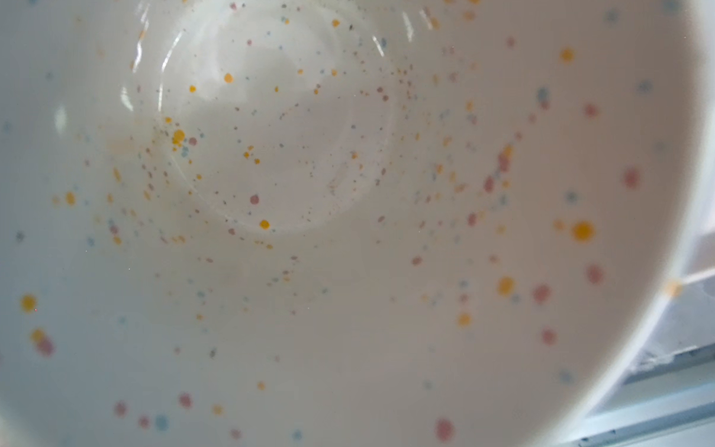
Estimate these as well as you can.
**Question:** How much depth separates the spot at pixel column 280, row 395 from the speckled mug @ column 280, row 131?
**Answer:** Just about 4.6 cm.

**Question:** How much depth separates the spot at pixel column 251, row 151 from the spot at pixel column 634, row 412?
**Answer:** Just about 10.1 cm.

**Question:** How much depth separates the spot at pixel column 250, row 27 from the spot at pixel column 702, row 343?
**Answer:** Just about 10.2 cm.

**Question:** How much depth separates the spot at pixel column 232, row 30 from the spot at pixel column 711, row 248?
**Answer:** Just about 7.6 cm.

**Question:** how far is the speckled mug @ column 280, row 131 from the spot at pixel column 250, row 27 in real life
**Answer:** About 2.9 cm, straight-line.

